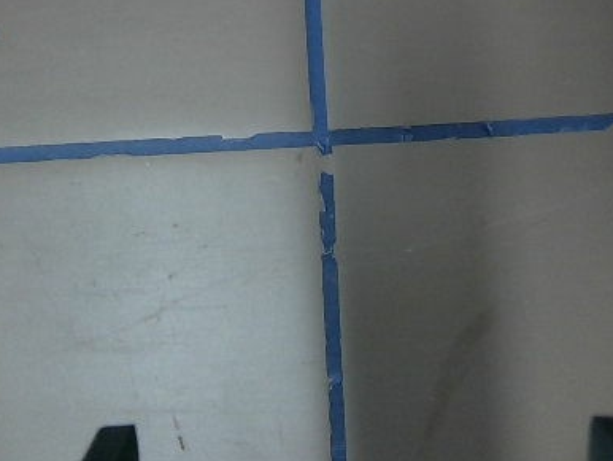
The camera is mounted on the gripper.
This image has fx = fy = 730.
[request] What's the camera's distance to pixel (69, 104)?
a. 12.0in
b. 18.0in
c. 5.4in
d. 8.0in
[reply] b
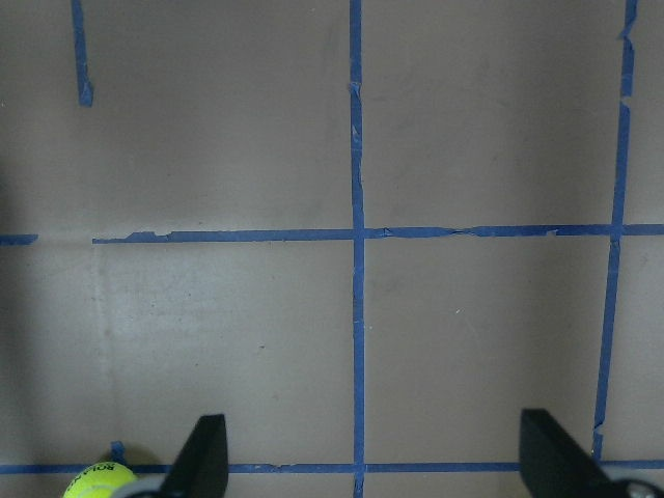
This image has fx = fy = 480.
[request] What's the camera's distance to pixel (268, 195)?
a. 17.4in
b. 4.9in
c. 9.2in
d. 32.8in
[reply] a
